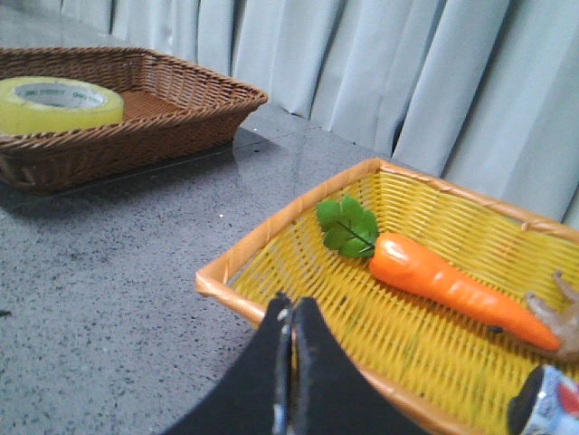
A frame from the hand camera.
Along the optical axis, what's the offset from the carrot at (452,282) to point (230,172), in mm?
Answer:
175 millimeters
So how far away from us is the yellow basket at (270,236) in this picture, in mm?
Answer:
286 millimeters
What's the straight distance from the yellow basket at (270,236) over to point (371,372), in mm?
Answer:
112 millimeters
Which is farther from the spot the photo was taken from, point (485,264) or point (317,50)?
Answer:
point (317,50)
In terms of distance to the camera, which is greater: point (104,339) or point (276,310)?
Answer:
point (104,339)
closest to cam between point (184,400) and point (371,372)?
Answer:
point (371,372)
How far apart, point to point, are point (276,310) and the carrot at (452,282), in mm?
Answer:
256 millimeters
Point (230,172) and point (104,339): distance, in mm?
Answer:
270 millimeters
